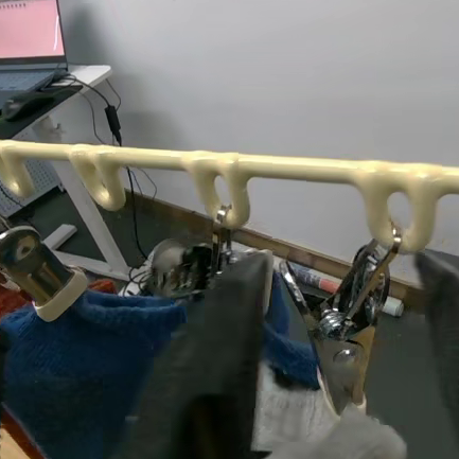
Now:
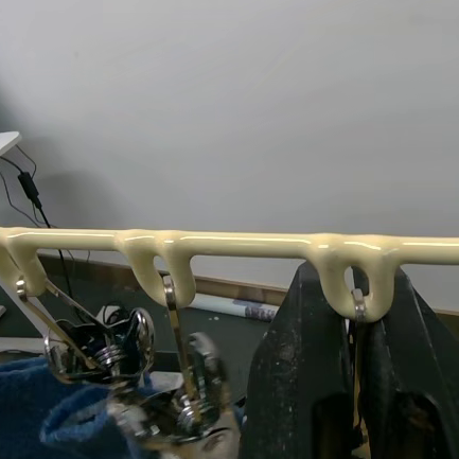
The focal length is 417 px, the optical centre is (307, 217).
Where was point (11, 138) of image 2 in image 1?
[103, 71]
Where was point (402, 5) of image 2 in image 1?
out of view
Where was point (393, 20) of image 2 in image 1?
out of view
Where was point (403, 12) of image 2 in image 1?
out of view
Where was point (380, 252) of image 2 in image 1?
moved
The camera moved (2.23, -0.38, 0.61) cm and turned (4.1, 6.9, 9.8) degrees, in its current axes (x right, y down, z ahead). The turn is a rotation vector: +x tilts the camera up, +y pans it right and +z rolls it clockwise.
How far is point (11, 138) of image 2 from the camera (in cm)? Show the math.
Same point in image 1: (103, 71)
Lens distortion: too large to triangulate
Depth ≈ 93.4 cm
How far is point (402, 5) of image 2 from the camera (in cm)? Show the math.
Same point in image 1: out of view, so can't triangulate
Depth ≈ 69.1 cm
